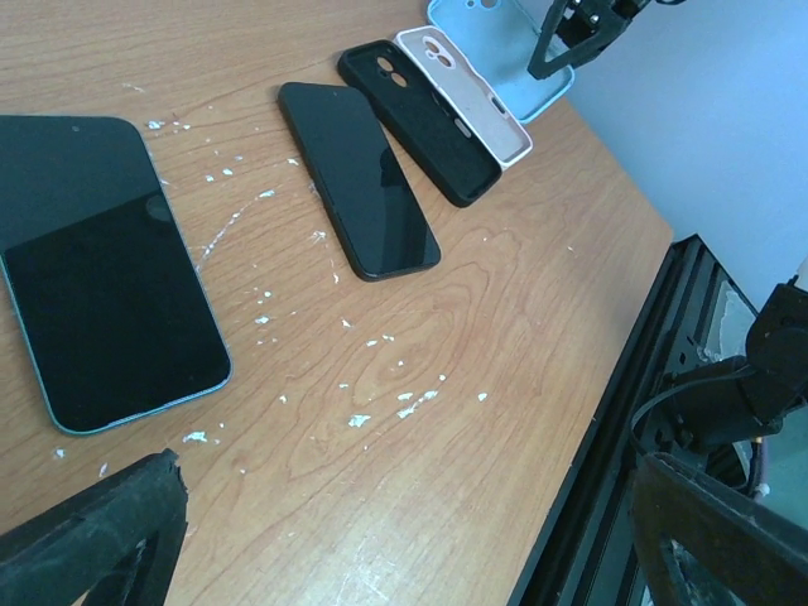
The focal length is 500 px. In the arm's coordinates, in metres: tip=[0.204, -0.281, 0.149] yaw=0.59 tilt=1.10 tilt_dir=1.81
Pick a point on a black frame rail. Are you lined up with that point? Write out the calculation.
Black frame rail: at (631, 418)
Where the gripper would land if lowered vertically: (210, 549)
Error right in the picture: about 0.287 m
Error up in the picture: about 0.104 m
Picture right, in the arm's axes = (cos(yaw), sin(yaw)) = (cos(0.59), sin(0.59)) = (0.831, 0.556)
Picture up, in the arm's axes = (-sin(yaw), cos(yaw)) = (-0.556, 0.831)
Move = error right * picture right + error up * picture up = 0.287 * (0.831, 0.556) + 0.104 * (-0.556, 0.831) = (0.181, 0.246) m
Goal = tip + move = (0.204, -0.281) + (0.181, 0.246) = (0.385, -0.035) m
Distance to move = sqrt(0.181^2 + 0.246^2) = 0.305 m
Lined up (within 0.02 m)? 0.305 >= 0.02, so no
